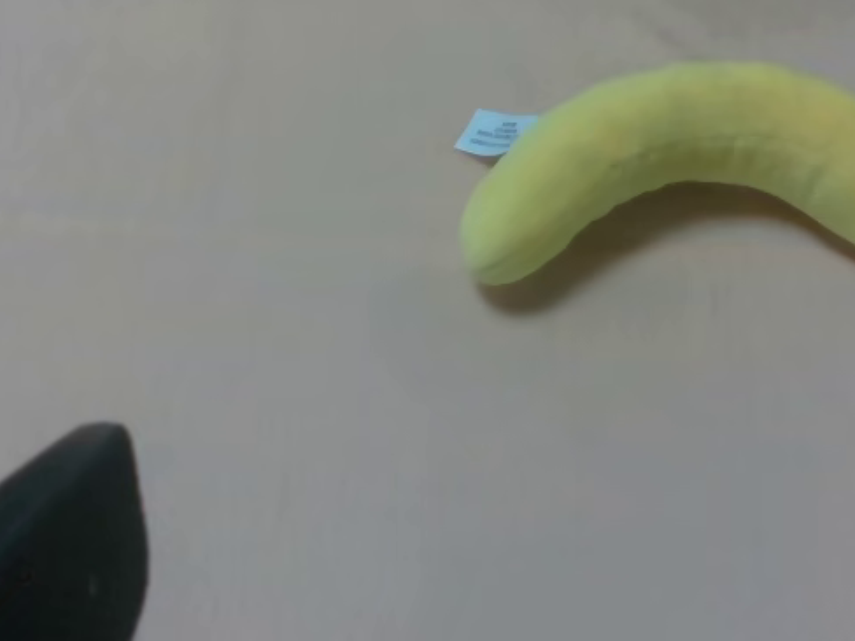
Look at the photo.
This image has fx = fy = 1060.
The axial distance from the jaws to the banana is 261 millimetres.
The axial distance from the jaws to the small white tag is 307 millimetres.
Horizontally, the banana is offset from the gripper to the right.
